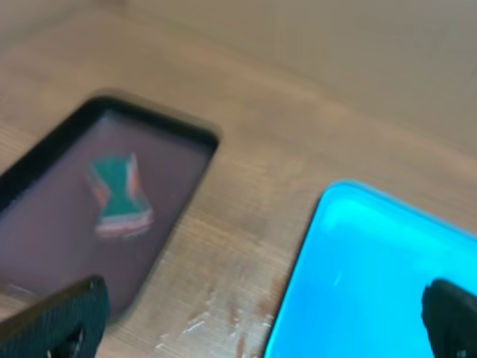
How far should you strafe to line up with the dark tray at (21, 238)?

Left by 25.0 cm.

How far must I push the gripper forward so the fingertips line up with the dark tray at (21, 238)?

19.7 cm.

